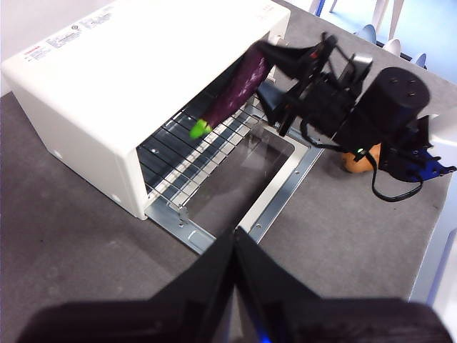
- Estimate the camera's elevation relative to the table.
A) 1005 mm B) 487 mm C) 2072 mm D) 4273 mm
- B) 487 mm
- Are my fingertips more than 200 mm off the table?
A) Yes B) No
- A) Yes
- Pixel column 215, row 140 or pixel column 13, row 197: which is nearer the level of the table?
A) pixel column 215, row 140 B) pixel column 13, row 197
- B) pixel column 13, row 197
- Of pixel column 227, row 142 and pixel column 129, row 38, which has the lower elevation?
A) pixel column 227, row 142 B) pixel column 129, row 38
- A) pixel column 227, row 142
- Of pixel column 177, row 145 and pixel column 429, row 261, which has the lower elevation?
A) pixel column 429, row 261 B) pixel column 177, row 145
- A) pixel column 429, row 261
